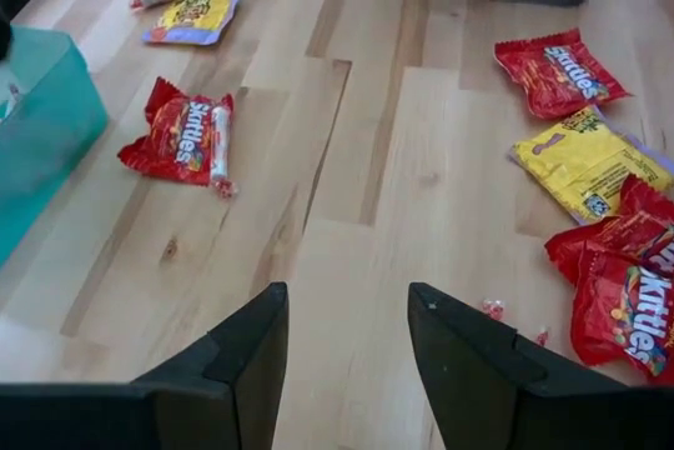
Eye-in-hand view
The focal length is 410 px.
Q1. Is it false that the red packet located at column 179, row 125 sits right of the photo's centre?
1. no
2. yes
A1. 2

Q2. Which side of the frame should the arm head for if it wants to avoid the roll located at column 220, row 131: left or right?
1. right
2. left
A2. 1

